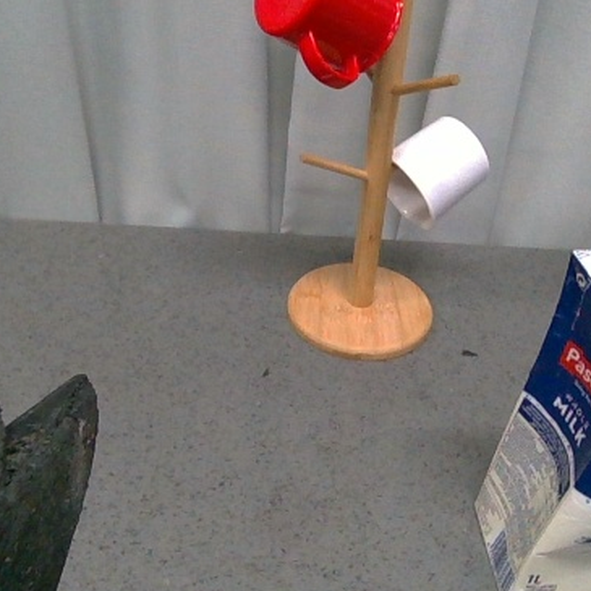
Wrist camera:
A gripper starting at the camera moves straight at a fixed speed. Which of the wooden mug tree or the red mug takes more time to reach?
The wooden mug tree.
A scan reads the image's pixels row by row starting from the top. Which does it reach first, the wooden mug tree or the red mug?
The red mug.
In top-left-origin pixel coordinates, is the y of the wooden mug tree minus the y of the red mug positive or negative?
Positive.
In a nearest-first ordering of the red mug and the wooden mug tree by distance from the camera, would placing the wooden mug tree first be wrong or correct?
Wrong.
